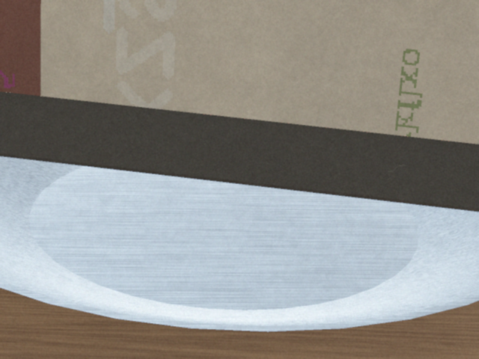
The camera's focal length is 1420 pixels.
I'd like to know the distance between the point at (207,84) and the point at (321,29). Answer in a sentence. Answer: The real-world distance between the point at (207,84) and the point at (321,29) is approximately 20 millimeters.
What distance is the point at (299,246) from the camera at? Answer in a sentence. Answer: Along the camera's viewing axis, the point at (299,246) is 484 millimeters out.
The point at (283,270) or the point at (207,84): which one is farther away from the camera? Answer in a sentence. Answer: Depth comparison of the point at (283,270) and the point at (207,84): the farther is the point at (283,270).
Give the depth of the point at (321,29) relative to the camera. Answer in a sentence. Answer: In camera coordinates, the point at (321,29) has a depth of 218 millimeters.
From where this photo was taken, how far away is the point at (25,258)? Answer in a sentence. Answer: From where the picture was taken, the point at (25,258) is about 455 millimeters away.
Guess how far the point at (130,273) is from the lens. Answer in a sentence. Answer: The point at (130,273) lies at roughly 458 millimeters from the camera.
